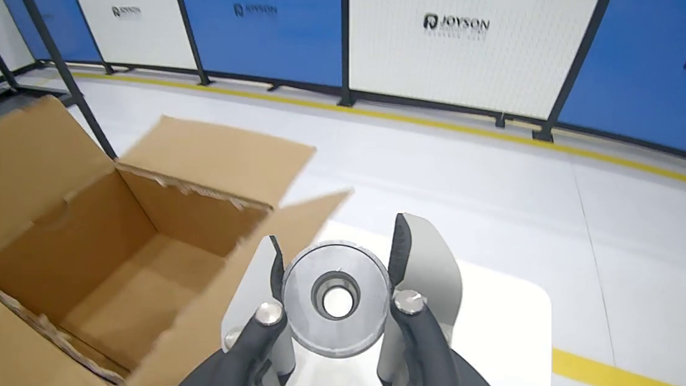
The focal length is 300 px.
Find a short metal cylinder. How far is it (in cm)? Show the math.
Position in the image: (306, 294)
Endpoints: (329, 357), (342, 241)
Apparent size = √((342 − 329)² + (357 − 241)²) = 117 px
True size ≈ 4.2 cm
Depth = focal length × true size ÷ apparent size = 300 × 4.2 ÷ 117 = 10.8 cm
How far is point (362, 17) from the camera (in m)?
2.137
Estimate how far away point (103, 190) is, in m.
0.442
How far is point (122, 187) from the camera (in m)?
0.468
